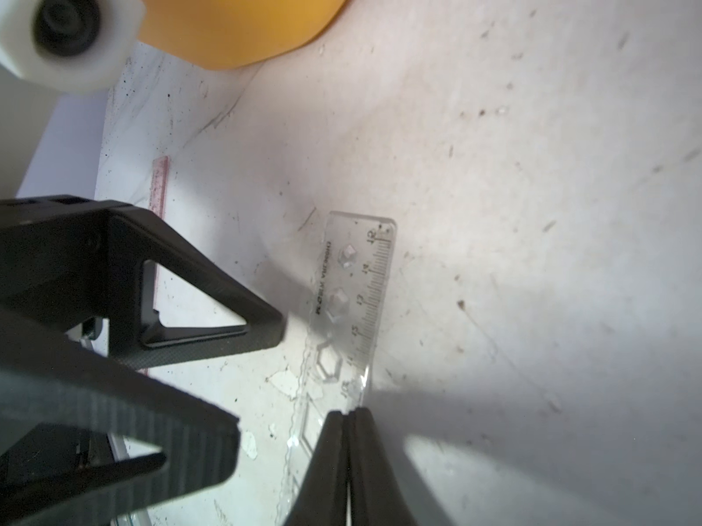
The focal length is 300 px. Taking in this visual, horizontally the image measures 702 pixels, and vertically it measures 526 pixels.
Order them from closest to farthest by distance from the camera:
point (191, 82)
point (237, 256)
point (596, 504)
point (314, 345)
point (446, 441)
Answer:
point (596, 504) < point (446, 441) < point (314, 345) < point (237, 256) < point (191, 82)

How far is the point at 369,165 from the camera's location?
0.103m

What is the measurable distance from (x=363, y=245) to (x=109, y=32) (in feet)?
0.306

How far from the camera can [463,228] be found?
0.081 m

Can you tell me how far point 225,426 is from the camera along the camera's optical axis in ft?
0.225

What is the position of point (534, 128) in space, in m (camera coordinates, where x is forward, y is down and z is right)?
(0.071, -0.030, 0.044)

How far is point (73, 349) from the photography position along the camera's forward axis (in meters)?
0.070

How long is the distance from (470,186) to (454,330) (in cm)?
3.7

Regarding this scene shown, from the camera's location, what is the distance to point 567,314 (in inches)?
2.61

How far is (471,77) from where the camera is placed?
0.265ft

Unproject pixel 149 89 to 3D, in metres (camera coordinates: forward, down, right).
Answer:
(0.285, -0.161, -0.200)

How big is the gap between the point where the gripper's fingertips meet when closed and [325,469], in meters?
0.028

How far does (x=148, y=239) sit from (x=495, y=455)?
0.140 meters

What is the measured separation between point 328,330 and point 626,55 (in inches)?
4.15

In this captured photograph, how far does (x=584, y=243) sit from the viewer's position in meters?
0.065

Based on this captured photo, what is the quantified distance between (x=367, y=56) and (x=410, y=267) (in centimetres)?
7.2

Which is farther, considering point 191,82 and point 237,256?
point 191,82

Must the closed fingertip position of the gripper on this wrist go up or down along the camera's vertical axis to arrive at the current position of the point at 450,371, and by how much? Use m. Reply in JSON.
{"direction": "up", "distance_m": 0.021}

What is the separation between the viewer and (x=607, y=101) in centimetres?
6.3

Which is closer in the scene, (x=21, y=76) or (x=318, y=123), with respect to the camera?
(x=21, y=76)

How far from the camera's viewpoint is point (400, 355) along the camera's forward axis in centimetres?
9.3

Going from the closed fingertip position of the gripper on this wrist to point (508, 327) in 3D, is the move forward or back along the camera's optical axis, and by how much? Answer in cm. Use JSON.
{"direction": "back", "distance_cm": 2.2}

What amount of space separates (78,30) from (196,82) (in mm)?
151

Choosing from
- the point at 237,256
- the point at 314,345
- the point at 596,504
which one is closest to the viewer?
the point at 596,504

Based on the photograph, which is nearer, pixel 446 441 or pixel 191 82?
pixel 446 441

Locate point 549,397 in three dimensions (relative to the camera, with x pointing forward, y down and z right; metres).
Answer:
(0.068, 0.028, 0.045)

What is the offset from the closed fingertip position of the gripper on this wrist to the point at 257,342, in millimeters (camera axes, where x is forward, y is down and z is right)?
(28, -18, -38)
